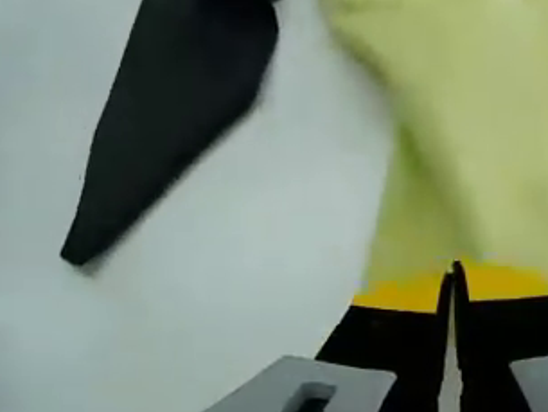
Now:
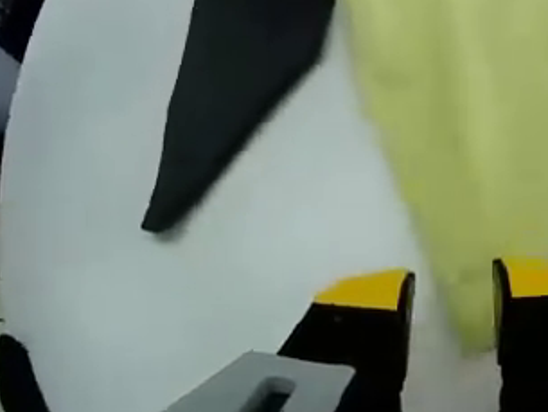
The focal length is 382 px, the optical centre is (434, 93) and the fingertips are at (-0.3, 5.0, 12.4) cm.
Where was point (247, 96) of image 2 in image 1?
[175, 132]
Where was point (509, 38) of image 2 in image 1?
[459, 79]
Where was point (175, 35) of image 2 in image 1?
[112, 47]
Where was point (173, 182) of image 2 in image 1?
[94, 211]
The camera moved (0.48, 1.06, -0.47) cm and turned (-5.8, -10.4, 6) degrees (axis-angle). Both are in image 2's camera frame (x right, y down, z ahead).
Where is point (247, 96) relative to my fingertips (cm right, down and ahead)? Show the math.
Same point in image 1: (175, 132)
Lens distortion: too large to triangulate
Depth ≈ 19.1 cm
Right of the camera ≈ -10.2 cm
Down from the camera ≈ 0.1 cm
From the fingertips = (right, down, depth) - fingertips = (-10.2, 0.1, 19.1) - (-0.3, 5.0, 12.4) = (-9.9, -4.9, 6.7) cm
If I closed now, would that point be between the fingertips? no
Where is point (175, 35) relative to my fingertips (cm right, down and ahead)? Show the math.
Same point in image 1: (112, 47)
Lens distortion: too large to triangulate
Depth ≈ 22.8 cm
Right of the camera ≈ -18.8 cm
Down from the camera ≈ -4.2 cm
From the fingertips = (right, down, depth) - fingertips = (-18.8, -4.2, 22.8) - (-0.3, 5.0, 12.4) = (-18.5, -9.2, 10.4) cm
If I closed now, would that point be between the fingertips? no
